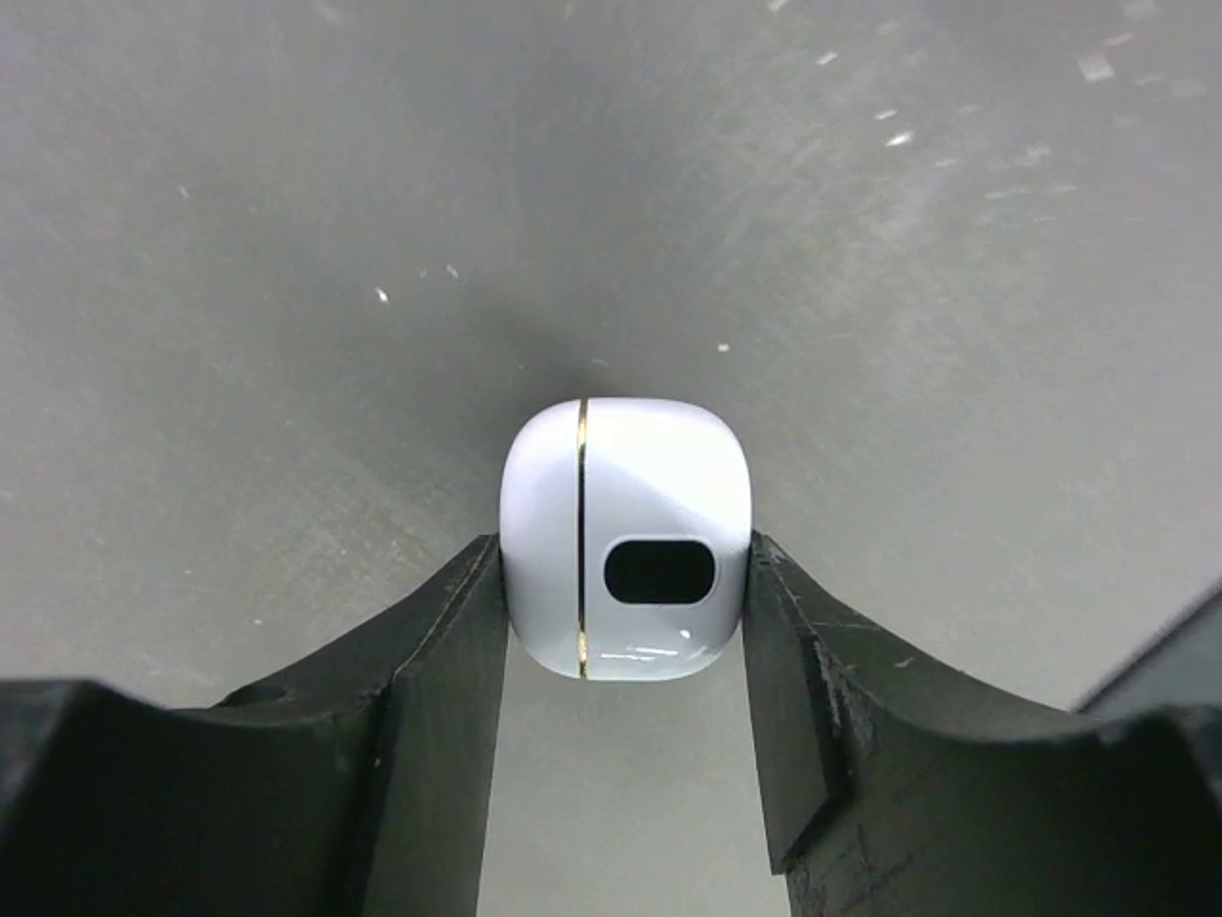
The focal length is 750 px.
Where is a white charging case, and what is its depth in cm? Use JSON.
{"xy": [625, 491], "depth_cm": 12.3}
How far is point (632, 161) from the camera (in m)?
0.15
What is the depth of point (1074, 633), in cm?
18.3
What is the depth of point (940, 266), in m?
0.16
